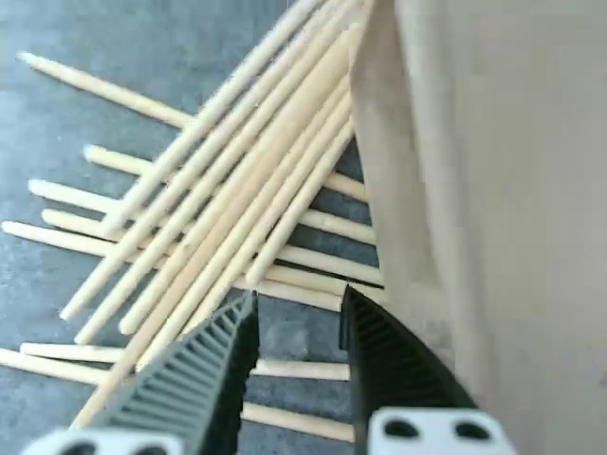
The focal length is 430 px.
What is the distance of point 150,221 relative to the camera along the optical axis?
0.154 metres

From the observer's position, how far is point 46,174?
0.159 metres

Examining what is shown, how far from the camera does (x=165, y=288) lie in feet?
0.504

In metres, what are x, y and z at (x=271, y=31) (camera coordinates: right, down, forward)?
(-0.011, -0.071, 0.155)

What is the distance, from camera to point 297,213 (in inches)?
6.10

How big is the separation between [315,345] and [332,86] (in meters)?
0.095

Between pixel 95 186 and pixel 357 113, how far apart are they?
3.93 inches

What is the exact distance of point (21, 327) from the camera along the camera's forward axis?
159mm

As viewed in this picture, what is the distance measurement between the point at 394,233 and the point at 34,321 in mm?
136

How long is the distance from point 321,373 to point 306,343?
0.46 inches

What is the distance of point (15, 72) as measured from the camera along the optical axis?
15.8 cm

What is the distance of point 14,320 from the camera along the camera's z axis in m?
0.159

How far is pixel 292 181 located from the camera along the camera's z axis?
154mm

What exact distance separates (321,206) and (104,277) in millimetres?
83

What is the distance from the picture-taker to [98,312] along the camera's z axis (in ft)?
0.505

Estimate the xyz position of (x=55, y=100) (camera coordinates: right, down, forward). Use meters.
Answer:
(-0.091, -0.047, 0.159)

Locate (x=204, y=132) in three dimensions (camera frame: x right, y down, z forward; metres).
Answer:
(-0.036, -0.035, 0.155)

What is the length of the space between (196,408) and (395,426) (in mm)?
40
